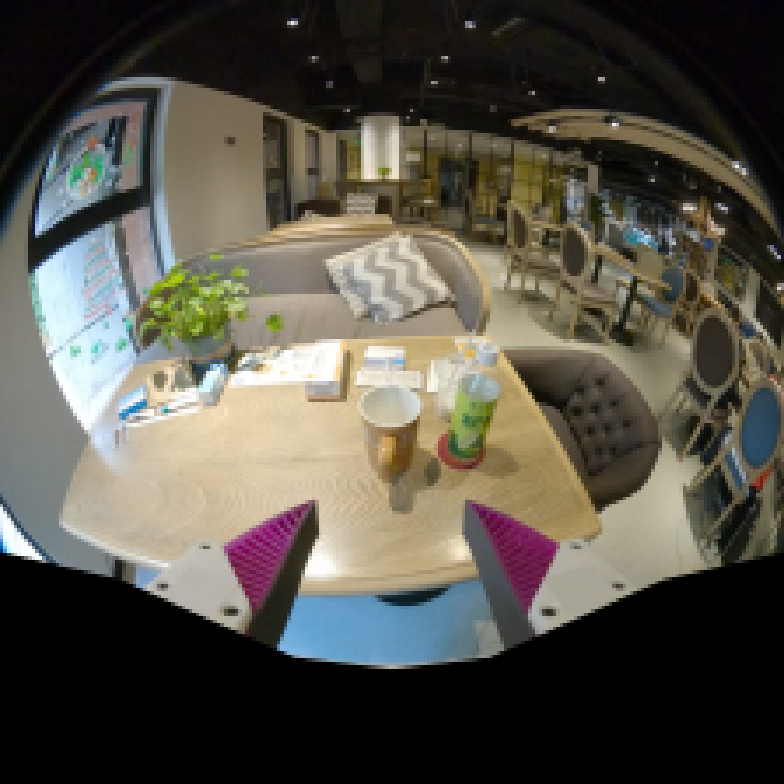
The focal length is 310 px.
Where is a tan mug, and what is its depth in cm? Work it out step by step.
Position in the image: (390, 414)
Edges: (388, 386), (388, 477)
Apparent span = 477 - 386 = 91 px
Actual span ≈ 14.0 cm
Depth = focal length · actual span / apparent span = 310 · 14.0 / 91 = 47.7 cm
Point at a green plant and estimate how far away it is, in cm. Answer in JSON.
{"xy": [187, 306], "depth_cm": 57.9}
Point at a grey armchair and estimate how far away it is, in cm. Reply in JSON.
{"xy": [607, 432], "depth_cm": 76.4}
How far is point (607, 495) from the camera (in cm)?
56.3
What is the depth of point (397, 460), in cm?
45.9
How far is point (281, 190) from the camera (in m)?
3.564
